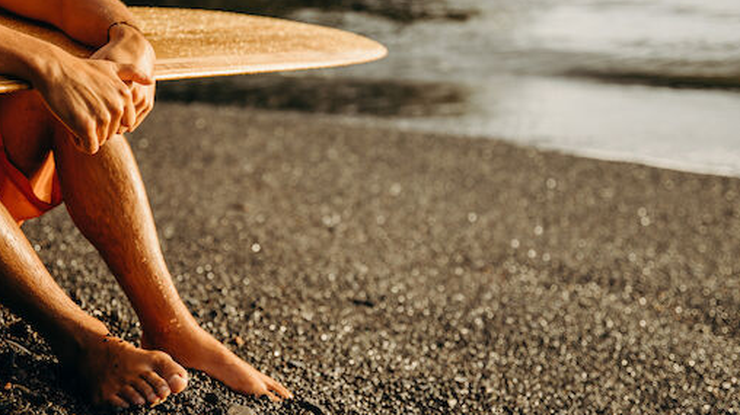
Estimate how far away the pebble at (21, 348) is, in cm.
187.0
